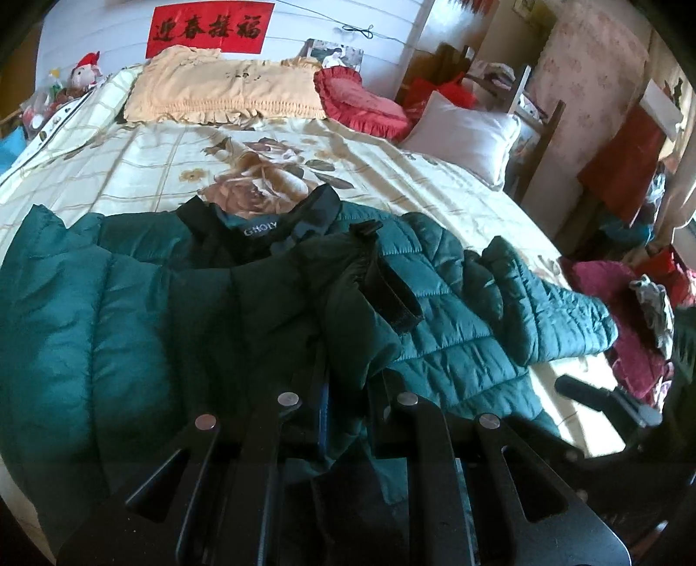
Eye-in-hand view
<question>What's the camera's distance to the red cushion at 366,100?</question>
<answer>29.8 in.</answer>
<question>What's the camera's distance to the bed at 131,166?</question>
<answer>11.5 in.</answer>
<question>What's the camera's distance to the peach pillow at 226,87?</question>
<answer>23.3 in.</answer>
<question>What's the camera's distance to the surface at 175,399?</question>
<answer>4.6 in.</answer>
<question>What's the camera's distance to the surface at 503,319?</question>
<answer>9.2 in.</answer>
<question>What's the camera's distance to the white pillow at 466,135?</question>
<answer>28.5 in.</answer>
